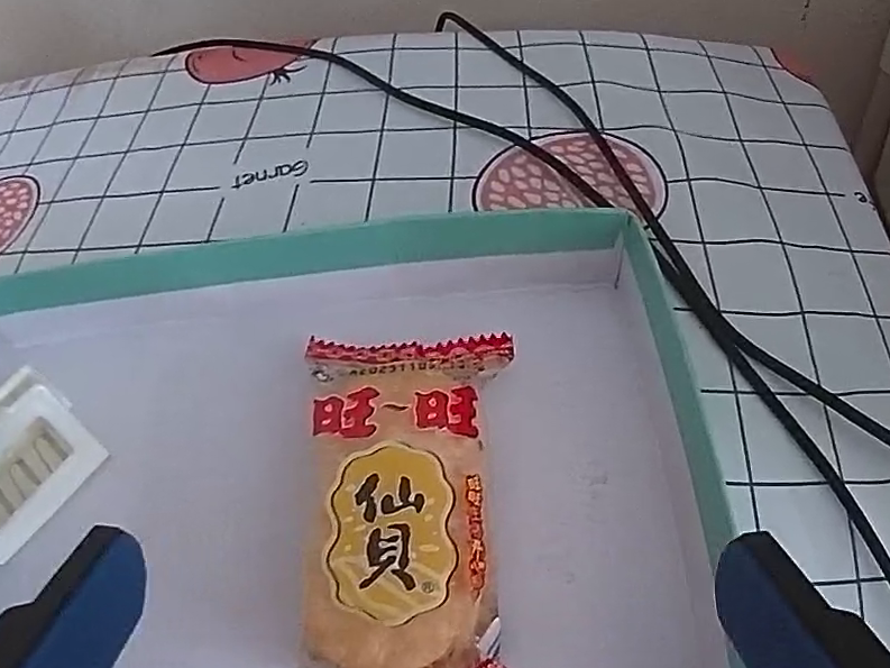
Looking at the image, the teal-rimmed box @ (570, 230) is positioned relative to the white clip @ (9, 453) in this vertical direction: up.
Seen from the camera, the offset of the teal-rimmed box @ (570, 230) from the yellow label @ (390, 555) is 0.05 metres to the right, 0.08 metres up and 0.05 metres forward.
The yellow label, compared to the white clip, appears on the right side in the image.
